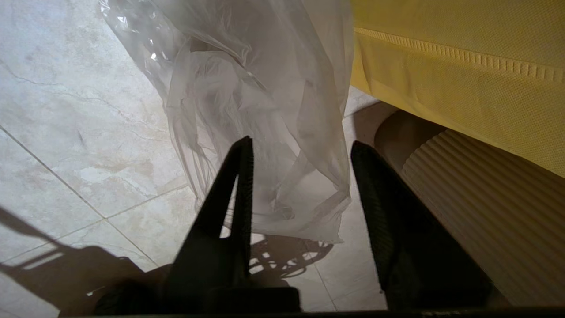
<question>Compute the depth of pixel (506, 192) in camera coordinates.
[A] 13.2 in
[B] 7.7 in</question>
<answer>A</answer>
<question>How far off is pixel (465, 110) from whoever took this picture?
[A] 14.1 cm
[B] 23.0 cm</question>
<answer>B</answer>
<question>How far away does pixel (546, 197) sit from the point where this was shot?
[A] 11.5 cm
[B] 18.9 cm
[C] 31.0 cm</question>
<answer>C</answer>
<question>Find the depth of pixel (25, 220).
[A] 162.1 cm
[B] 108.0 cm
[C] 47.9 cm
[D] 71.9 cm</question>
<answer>C</answer>
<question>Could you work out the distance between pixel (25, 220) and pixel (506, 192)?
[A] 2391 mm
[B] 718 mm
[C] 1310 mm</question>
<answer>B</answer>
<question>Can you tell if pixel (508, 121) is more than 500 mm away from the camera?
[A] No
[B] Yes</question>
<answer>A</answer>
